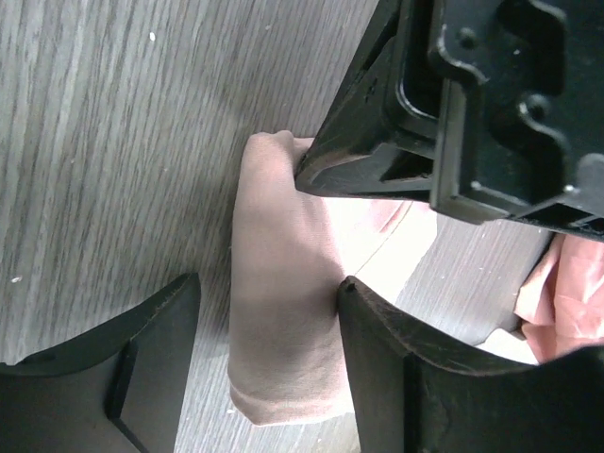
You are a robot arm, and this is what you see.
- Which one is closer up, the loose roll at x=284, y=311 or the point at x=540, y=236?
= loose roll at x=284, y=311
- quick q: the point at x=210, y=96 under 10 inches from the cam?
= Yes.
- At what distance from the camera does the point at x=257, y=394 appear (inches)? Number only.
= 5.4
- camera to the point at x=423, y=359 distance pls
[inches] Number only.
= 2.8
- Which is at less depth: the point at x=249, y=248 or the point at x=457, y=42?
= point at x=457, y=42
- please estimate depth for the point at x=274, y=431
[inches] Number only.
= 9.3
